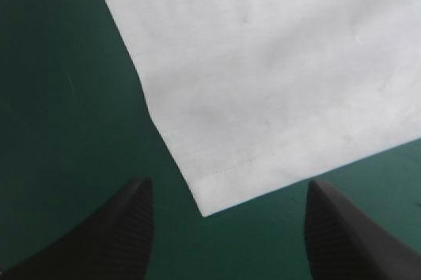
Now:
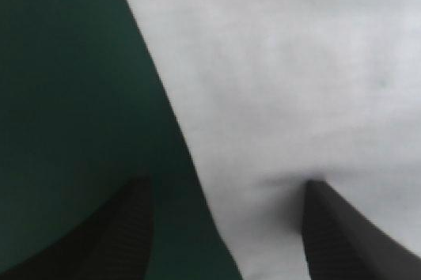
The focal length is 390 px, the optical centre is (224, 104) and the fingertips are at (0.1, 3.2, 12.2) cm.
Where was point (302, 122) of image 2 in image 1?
[203, 48]
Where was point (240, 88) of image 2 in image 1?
[165, 28]
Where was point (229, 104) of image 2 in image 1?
[158, 38]
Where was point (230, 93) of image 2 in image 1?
[159, 31]
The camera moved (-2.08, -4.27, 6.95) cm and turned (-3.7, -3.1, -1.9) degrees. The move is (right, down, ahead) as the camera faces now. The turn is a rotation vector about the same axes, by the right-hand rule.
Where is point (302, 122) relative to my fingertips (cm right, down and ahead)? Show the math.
Match in image 1: (203, 48)
Lens distortion: small
Without the rotation = (203, 48) rotated by (3.7, 3.1, 1.9) degrees = (226, 22)
Shift in y = 22 - 122 = -100 px
Pixels from centre = 22 - 104 = -82 px
Depth = (focal length × move down - pixels from centre × move ahead) / shift = (390 × (-4.27) - (-82) × 6.95) / (-100) = (-1665.3 - (-569.9)) / (-100) = -1095.4 / (-100) = 11.0 cm
Right of the camera = (x - centre x) × depth / focal length = (302 - 224) × 11.0 / 390 = 2.2 cm
Down from the camera = (y - centre y) × depth / focal length = (122 - 104) × 11.0 / 390 = 0.5 cm
From the fingertips = (right, down, depth) - fingertips = (2.2, 0.5, 11.0) - (0.1, 3.2, 12.2) = (2.1, -2.7, -1.2) cm
Would the fingertips close on that exact spot? no
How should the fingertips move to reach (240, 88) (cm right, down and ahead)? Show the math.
Match in image 1: (165, 28)
Lens distortion: small
Without the rotation = (165, 28) rotated by (3.7, 3.1, 1.9) degrees = (189, 0)
Shift in y = 0 - 88 = -88 px
Pixels from centre = 0 - 104 = -104 px
Depth = (focal length × move down - pixels from centre × move ahead) / shift = (390 × (-4.27) - (-104) × 6.95) / (-88) = (-1665.3 - (-722.8)) / (-88) = -942.5 / (-88) = 10.7 cm
Right of the camera = (x - centre x) × depth / focal length = (240 - 224) × 10.7 / 390 = 0.4 cm
Down from the camera = (y - centre y) × depth / focal length = (88 - 104) × 10.7 / 390 = -0.4 cm
From the fingertips = (right, down, depth) - fingertips = (0.4, -0.4, 10.7) - (0.1, 3.2, 12.2) = (0.3, -3.6, -1.5) cm
Would the fingertips close on that exact spot? no
